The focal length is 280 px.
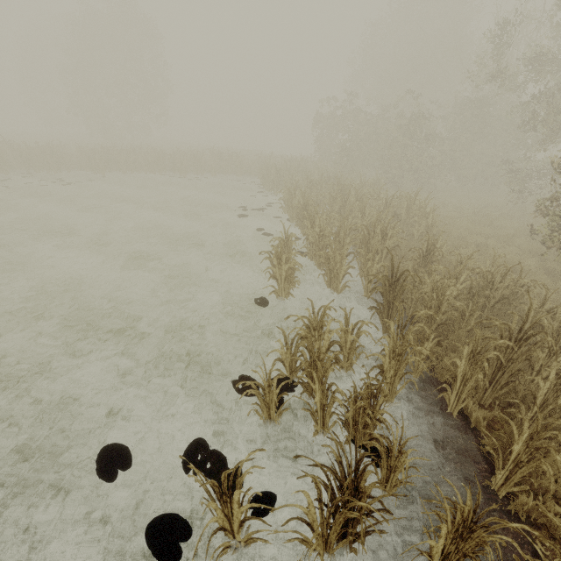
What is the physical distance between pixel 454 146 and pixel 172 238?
19207mm

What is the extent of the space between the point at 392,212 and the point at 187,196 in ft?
40.7

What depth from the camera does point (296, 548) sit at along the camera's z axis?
329 centimetres

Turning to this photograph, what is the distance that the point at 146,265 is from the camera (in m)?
9.72

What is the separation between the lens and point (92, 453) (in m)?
4.30

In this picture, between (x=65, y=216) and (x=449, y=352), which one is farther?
(x=65, y=216)

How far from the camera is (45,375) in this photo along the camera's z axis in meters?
5.53

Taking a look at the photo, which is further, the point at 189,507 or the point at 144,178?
the point at 144,178

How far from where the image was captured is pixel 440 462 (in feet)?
13.2

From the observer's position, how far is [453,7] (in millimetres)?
26234

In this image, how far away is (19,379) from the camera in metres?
5.43

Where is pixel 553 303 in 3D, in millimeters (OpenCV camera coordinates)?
(7084, 603, 7277)

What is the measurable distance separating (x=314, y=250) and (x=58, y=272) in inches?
323

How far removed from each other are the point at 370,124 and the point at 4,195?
23714 mm

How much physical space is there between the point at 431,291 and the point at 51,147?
85.4 feet

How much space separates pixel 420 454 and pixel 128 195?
62.1ft

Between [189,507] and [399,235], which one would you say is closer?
[189,507]

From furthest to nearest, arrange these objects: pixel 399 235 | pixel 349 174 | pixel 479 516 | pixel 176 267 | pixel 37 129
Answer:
1. pixel 37 129
2. pixel 349 174
3. pixel 399 235
4. pixel 176 267
5. pixel 479 516

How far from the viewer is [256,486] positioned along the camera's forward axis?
12.8ft

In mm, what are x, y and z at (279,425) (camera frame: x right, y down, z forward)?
(-22, 2406, 4652)

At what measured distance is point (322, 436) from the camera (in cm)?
441

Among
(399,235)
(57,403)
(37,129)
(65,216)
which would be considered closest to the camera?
(57,403)
